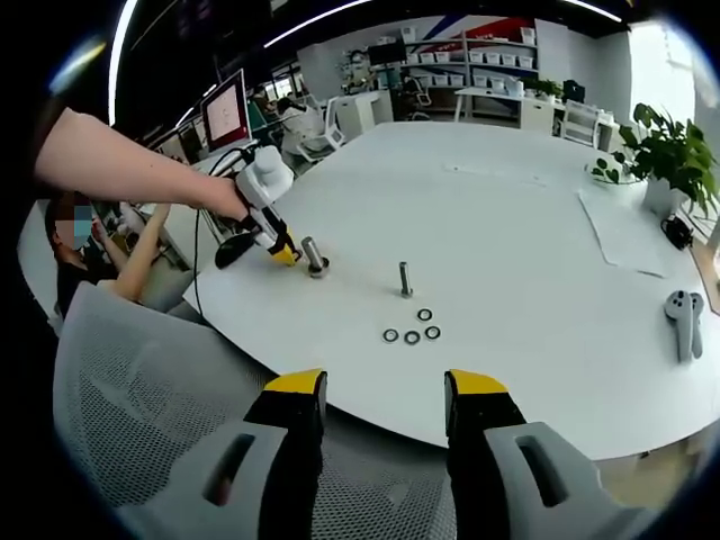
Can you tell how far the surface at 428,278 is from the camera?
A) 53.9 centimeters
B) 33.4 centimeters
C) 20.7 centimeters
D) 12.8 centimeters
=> B)
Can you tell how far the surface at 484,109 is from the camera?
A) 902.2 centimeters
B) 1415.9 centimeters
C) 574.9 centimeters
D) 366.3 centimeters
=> D)
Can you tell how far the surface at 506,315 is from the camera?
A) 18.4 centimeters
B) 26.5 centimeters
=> B)
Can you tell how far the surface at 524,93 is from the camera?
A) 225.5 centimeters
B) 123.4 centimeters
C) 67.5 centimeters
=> A)
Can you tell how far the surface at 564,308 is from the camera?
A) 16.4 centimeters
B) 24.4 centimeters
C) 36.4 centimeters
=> B)
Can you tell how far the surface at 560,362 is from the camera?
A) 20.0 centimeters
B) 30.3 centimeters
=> A)
